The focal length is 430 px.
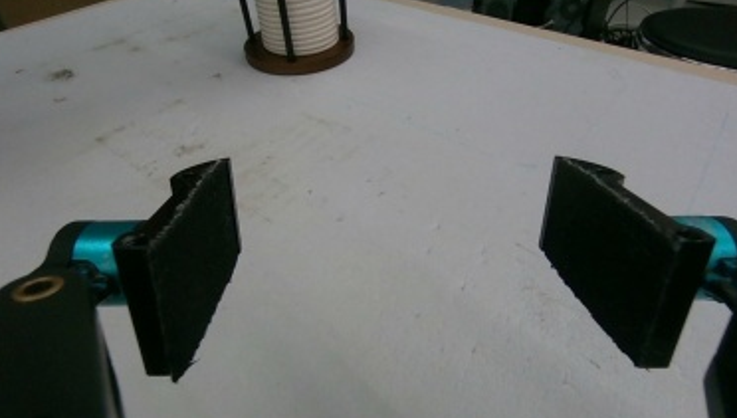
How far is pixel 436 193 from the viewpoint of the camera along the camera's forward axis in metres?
0.26

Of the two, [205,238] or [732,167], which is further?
[732,167]

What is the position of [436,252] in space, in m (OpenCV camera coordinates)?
(0.036, 0.023, 0.230)

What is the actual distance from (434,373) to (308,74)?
29.1 cm

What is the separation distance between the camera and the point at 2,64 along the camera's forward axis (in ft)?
1.40

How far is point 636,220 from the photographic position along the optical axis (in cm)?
7.9

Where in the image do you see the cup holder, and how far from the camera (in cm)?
(298, 52), 38.4 cm

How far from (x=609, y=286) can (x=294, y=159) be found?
0.764 ft

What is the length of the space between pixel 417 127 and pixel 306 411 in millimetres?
210

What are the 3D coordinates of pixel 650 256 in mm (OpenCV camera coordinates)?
(49, 8, 76)

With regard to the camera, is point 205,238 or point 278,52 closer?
point 205,238

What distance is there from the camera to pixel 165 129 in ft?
1.07

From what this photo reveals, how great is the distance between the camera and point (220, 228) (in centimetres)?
10.0

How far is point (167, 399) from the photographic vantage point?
17.6 centimetres

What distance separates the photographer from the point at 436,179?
0.27 metres

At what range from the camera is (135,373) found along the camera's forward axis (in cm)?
18.5

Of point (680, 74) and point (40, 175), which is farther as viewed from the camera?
point (680, 74)

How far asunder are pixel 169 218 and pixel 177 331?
20mm
